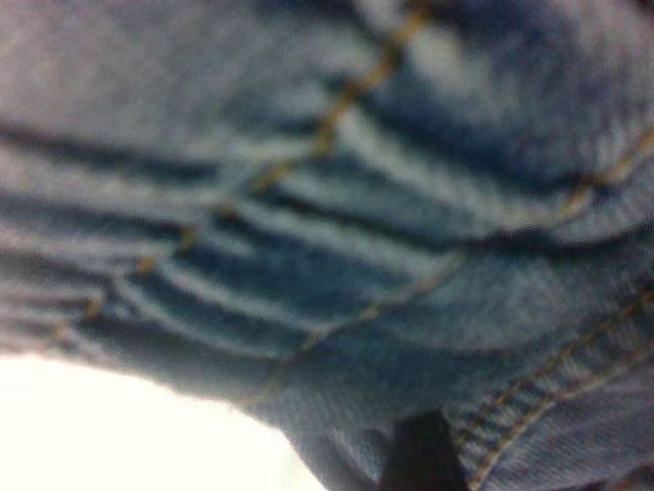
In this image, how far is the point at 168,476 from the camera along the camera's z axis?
186 millimetres

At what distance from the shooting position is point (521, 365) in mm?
149

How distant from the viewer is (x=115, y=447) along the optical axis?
0.595 ft

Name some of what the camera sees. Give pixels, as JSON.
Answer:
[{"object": "waistband", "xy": [307, 234]}]

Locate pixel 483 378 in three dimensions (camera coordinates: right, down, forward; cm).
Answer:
(3.9, 3.1, 14.9)

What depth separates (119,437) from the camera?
179 millimetres

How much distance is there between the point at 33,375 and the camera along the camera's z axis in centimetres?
17.3

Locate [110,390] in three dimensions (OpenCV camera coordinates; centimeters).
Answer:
(-5.8, 3.9, 17.4)

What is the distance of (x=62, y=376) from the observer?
0.173 m

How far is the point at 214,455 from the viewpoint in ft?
0.593

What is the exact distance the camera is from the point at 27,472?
18.7 centimetres
